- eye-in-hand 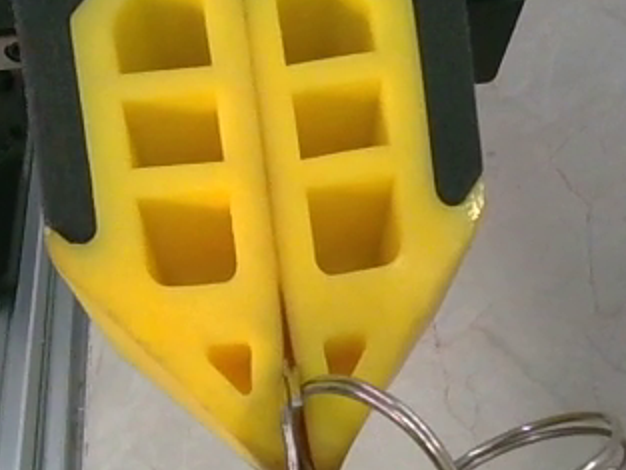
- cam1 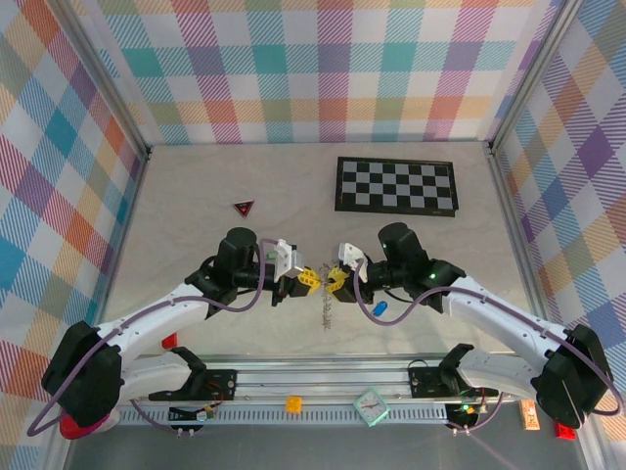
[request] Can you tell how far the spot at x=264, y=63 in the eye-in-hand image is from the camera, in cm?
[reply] 9.1 cm
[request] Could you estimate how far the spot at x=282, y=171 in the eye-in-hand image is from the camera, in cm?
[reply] 8.9 cm
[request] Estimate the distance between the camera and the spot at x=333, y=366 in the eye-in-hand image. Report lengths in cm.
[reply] 9.2 cm
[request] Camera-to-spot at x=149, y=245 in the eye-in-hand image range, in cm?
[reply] 9.0 cm
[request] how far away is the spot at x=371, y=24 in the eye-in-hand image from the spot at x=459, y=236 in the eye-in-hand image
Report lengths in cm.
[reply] 2.7 cm
